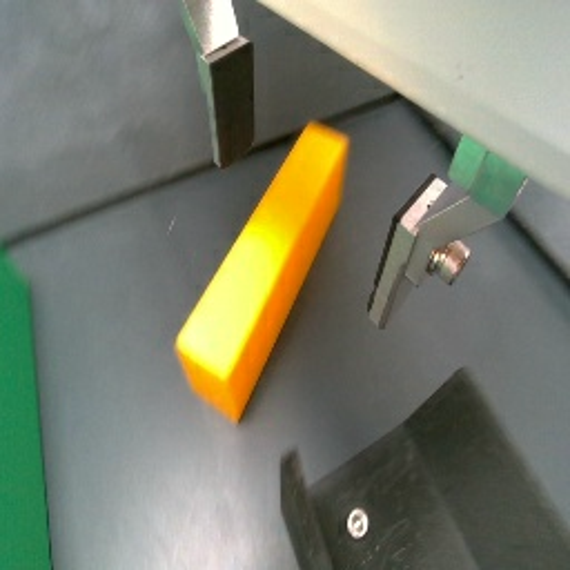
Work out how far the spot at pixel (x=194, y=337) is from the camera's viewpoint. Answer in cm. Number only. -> 17.1
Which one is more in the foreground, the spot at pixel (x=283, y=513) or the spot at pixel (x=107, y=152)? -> spot at pixel (x=283, y=513)
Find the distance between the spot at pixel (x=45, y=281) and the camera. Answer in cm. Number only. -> 25.0
